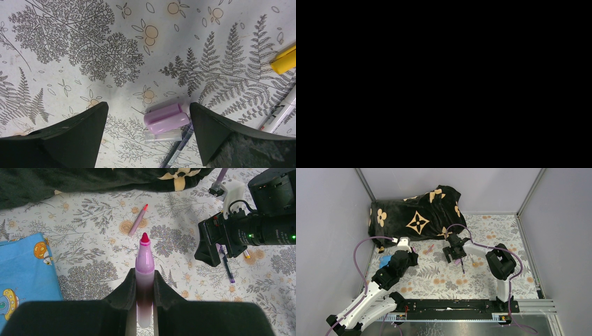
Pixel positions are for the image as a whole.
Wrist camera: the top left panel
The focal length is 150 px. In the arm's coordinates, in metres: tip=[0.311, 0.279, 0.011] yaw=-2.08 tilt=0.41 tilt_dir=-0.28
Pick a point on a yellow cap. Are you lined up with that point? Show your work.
Yellow cap: pixel (284, 61)
Spot straight below the gripper: (149, 100)
Offset right in the picture ≈ 0.109 m
Offset up in the picture ≈ 0.046 m
Picture right, in the arm's axes = (cos(yaw), sin(yaw)) = (cos(-2.08), sin(-2.08)) = (-0.487, -0.873)
Picture up, in the arm's axes = (-sin(yaw), cos(yaw)) = (0.873, -0.487)
Move = offset right * picture right + offset up * picture up = 0.109 * (-0.487, -0.873) + 0.046 * (0.873, -0.487) = (-0.013, -0.118) m
Goal = tip + move = (0.311, 0.279) + (-0.013, -0.118) = (0.298, 0.161) m
Distance to move = sqrt((-0.013)^2 + (-0.118)^2) = 0.119 m
Lined up (within 0.02 m)? 0.119 >= 0.02, so no
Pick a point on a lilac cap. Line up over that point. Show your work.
Lilac cap: pixel (163, 119)
Spot straight below the gripper: (149, 100)
Offset right in the picture ≈ 0.015 m
Offset up in the picture ≈ -0.011 m
Picture right, in the arm's axes = (cos(yaw), sin(yaw)) = (cos(-2.08), sin(-2.08)) = (-0.487, -0.873)
Picture up, in the arm's axes = (-sin(yaw), cos(yaw)) = (0.873, -0.487)
Move = offset right * picture right + offset up * picture up = 0.015 * (-0.487, -0.873) + (-0.011) * (0.873, -0.487) = (-0.017, -0.008) m
Goal = tip + move = (0.311, 0.279) + (-0.017, -0.008) = (0.294, 0.271) m
Distance to move = sqrt((-0.017)^2 + (-0.008)^2) = 0.019 m
Lined up to begin with (within 0.02 m)? 0.019 < 0.02, so yes
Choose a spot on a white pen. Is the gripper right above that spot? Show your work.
White pen: pixel (279, 113)
Spot straight below the gripper: (149, 100)
Offset right in the picture ≈ 0.124 m
Offset up in the picture ≈ -0.004 m
Picture right, in the arm's axes = (cos(yaw), sin(yaw)) = (cos(-2.08), sin(-2.08)) = (-0.487, -0.873)
Picture up, in the arm's axes = (-sin(yaw), cos(yaw)) = (0.873, -0.487)
Move = offset right * picture right + offset up * picture up = 0.124 * (-0.487, -0.873) + (-0.004) * (0.873, -0.487) = (-0.064, -0.106) m
Goal = tip + move = (0.311, 0.279) + (-0.064, -0.106) = (0.247, 0.173) m
Distance to move = sqrt((-0.064)^2 + (-0.106)^2) = 0.124 m
Lined up (within 0.02 m)? 0.124 >= 0.02, so no
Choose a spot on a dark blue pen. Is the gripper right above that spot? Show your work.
Dark blue pen: pixel (178, 147)
Spot straight below the gripper: (149, 100)
Offset right in the picture ≈ 0.033 m
Offset up in the picture ≈ -0.056 m
Picture right, in the arm's axes = (cos(yaw), sin(yaw)) = (cos(-2.08), sin(-2.08)) = (-0.487, -0.873)
Picture up, in the arm's axes = (-sin(yaw), cos(yaw)) = (0.873, -0.487)
Move = offset right * picture right + offset up * picture up = 0.033 * (-0.487, -0.873) + (-0.056) * (0.873, -0.487) = (-0.065, -0.002) m
Goal = tip + move = (0.311, 0.279) + (-0.065, -0.002) = (0.246, 0.277) m
Distance to move = sqrt((-0.065)^2 + (-0.002)^2) = 0.065 m
Lined up (within 0.02 m)? 0.065 >= 0.02, so no
